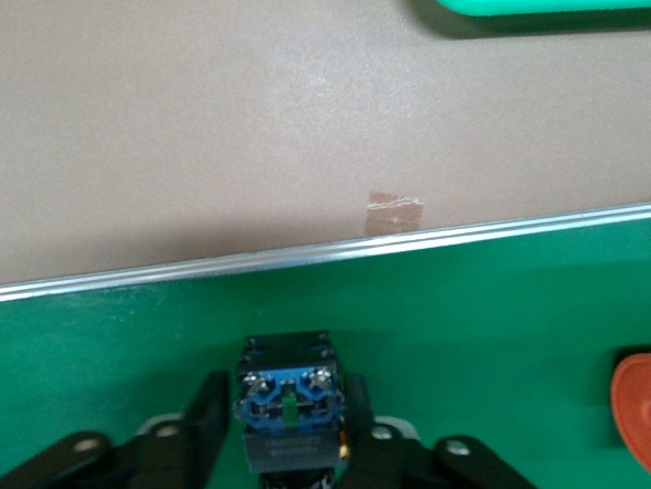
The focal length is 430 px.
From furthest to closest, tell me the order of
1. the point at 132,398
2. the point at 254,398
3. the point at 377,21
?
1. the point at 377,21
2. the point at 132,398
3. the point at 254,398

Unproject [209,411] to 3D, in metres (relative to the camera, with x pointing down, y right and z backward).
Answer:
(0.052, -0.036, -0.133)

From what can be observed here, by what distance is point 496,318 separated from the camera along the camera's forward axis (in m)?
0.168

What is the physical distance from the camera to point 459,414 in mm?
174

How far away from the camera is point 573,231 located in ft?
0.540

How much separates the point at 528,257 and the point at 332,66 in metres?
0.129

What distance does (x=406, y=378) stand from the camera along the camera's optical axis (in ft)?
0.558

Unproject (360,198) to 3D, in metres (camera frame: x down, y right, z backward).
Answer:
(-0.024, 0.018, -0.225)

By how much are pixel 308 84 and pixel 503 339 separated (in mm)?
148

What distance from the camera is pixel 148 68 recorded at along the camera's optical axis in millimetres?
206

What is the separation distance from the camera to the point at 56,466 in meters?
0.100

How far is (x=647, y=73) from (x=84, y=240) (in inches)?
12.04

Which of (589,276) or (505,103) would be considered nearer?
(589,276)

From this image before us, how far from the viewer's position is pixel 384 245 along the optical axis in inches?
6.48

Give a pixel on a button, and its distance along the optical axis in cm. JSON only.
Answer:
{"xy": [287, 401], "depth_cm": 13.4}

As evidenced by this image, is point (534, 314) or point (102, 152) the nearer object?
point (534, 314)

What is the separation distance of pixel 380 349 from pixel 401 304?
0.064 ft

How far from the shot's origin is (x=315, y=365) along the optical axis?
0.445ft
